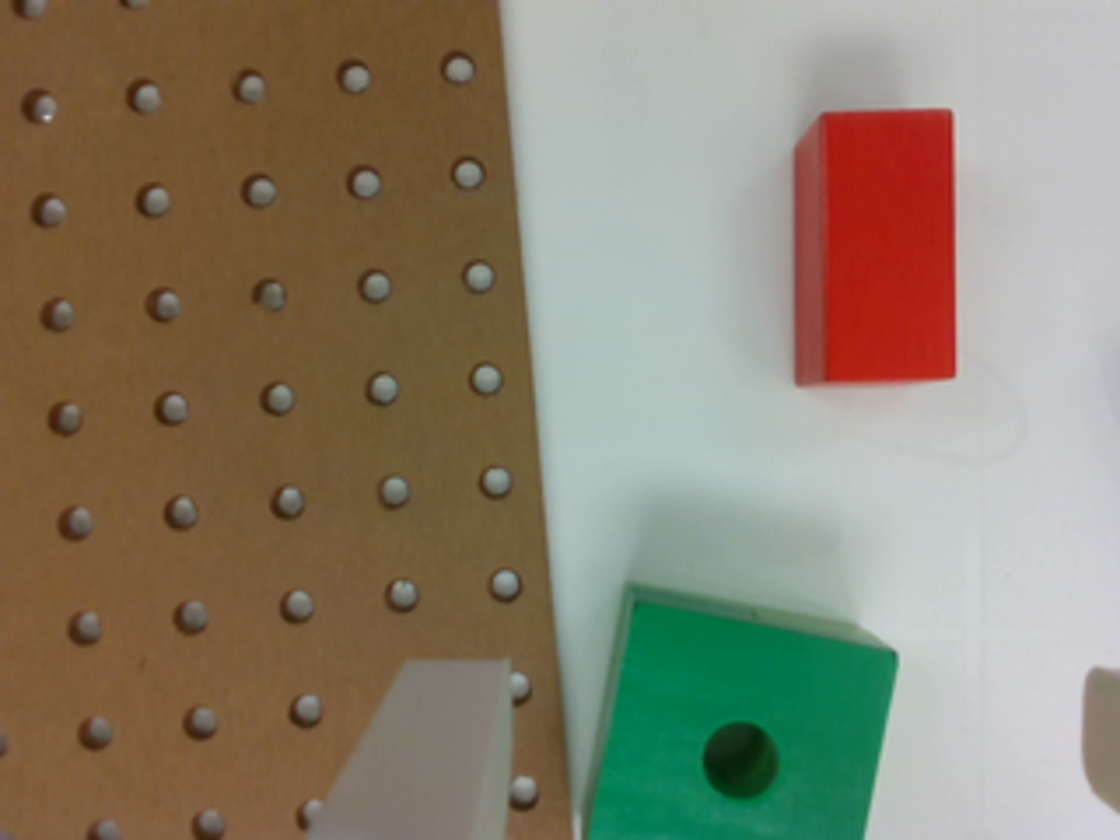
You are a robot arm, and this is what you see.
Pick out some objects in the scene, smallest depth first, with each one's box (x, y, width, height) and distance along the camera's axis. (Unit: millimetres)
1. green block with hole: [588, 588, 308, 252]; 230 mm
2. red rectangular block: [794, 112, 162, 273]; 230 mm
3. brown pegboard: [0, 0, 570, 840]; 254 mm

